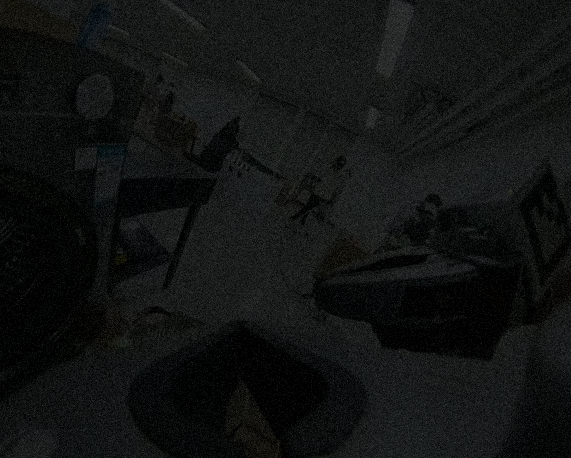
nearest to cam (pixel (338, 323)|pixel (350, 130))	Pixel (338, 323)
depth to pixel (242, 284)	1.66 m
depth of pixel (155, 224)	1.65 m
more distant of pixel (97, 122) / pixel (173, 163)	Pixel (173, 163)
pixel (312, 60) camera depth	2.73 m
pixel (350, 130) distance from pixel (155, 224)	4.90 m
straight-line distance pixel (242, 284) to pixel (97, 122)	1.62 m
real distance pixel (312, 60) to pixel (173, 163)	3.37 m
